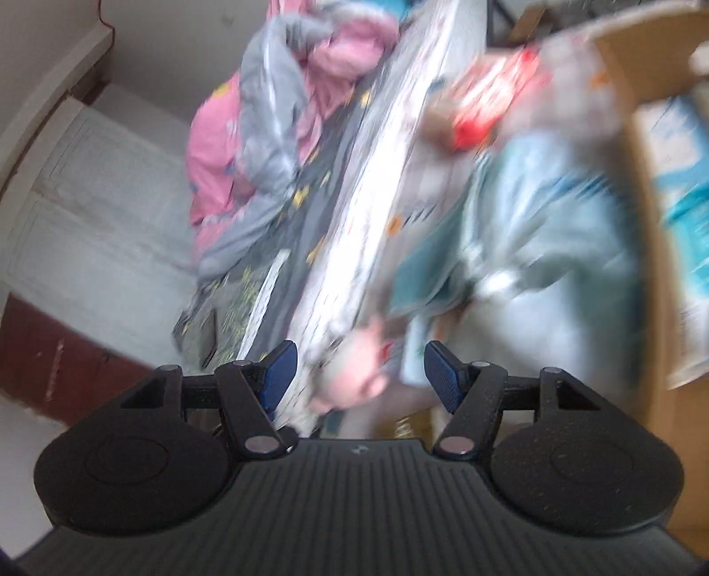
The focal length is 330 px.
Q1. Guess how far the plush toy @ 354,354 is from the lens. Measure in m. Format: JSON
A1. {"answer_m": 0.345}

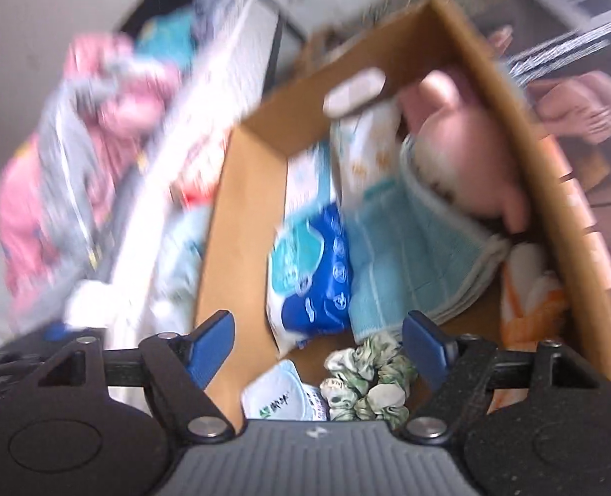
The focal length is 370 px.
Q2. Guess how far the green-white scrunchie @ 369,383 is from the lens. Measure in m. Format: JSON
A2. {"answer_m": 0.276}

